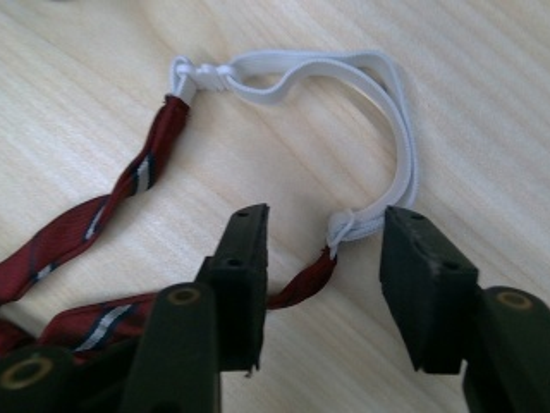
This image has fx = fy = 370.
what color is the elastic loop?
The elastic loop is white.
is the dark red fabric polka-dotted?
No, it's striped.
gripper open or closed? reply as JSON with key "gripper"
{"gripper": "open"}
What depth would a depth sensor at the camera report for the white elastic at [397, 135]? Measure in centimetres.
about 11.6 centimetres
